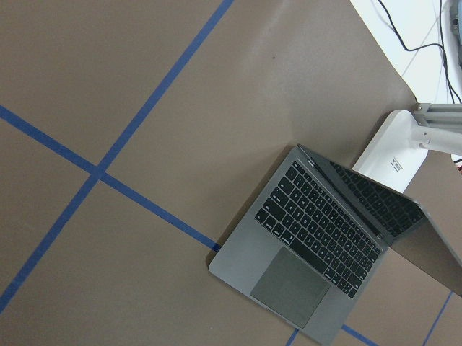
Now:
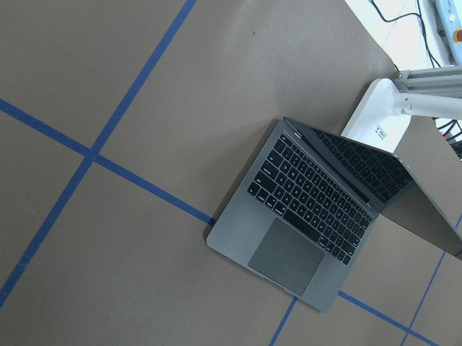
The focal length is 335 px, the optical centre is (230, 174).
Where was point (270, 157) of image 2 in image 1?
[281, 184]
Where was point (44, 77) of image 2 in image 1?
[55, 91]
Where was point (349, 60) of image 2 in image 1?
[368, 89]
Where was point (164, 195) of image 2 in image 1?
[169, 218]
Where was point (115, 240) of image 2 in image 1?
[115, 262]
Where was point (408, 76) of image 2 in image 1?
[428, 110]
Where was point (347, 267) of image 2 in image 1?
[352, 301]
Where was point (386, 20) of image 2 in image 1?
[408, 49]
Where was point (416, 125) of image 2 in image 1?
[432, 159]
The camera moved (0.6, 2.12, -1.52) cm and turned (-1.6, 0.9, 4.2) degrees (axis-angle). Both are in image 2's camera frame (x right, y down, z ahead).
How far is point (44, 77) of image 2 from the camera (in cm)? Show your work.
Same point in image 1: (55, 91)
Lens distortion: small
Without the rotation = (55, 91) rotated by (1.6, -0.9, -4.2) degrees = (41, 94)
Parallax in y = 94 - 77 = 17 px
Pixels from centre = 94 - 174 = -80 px
Depth = (focal length * move down - pixels from centre * move ahead) / parallax = (335 * 2.12 - (-80) * (-1.52)) / 17 = (710.2 - 121.6) / 17 = 588.6 / 17 = 34.6 cm
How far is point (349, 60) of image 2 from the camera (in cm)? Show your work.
Same point in image 1: (368, 89)
Lens distortion: small
Without the rotation = (368, 89) rotated by (1.6, -0.9, -4.2) degrees = (356, 70)
Parallax in y = 70 - 60 = 10 px
Pixels from centre = 70 - 174 = -104 px
Depth = (focal length * move down - pixels from centre * move ahead) / parallax = (335 * 2.12 - (-104) * (-1.52)) / 10 = (710.2 - 158.08) / 10 = 552.12 / 10 = 55.2 cm
